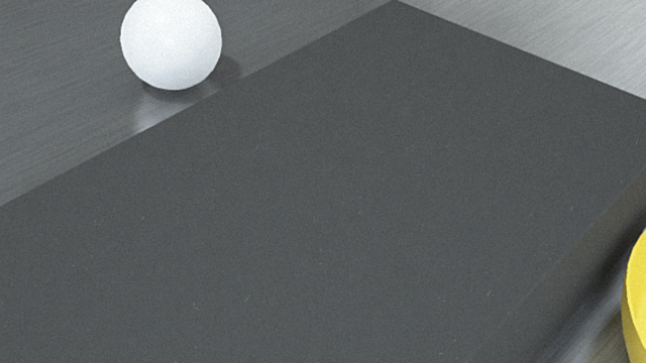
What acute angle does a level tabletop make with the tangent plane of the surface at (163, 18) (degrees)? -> 37 deg
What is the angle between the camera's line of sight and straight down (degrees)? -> 49 deg
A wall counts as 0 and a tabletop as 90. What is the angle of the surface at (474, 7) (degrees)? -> 90 deg
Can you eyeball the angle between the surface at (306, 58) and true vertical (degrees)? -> 90 deg
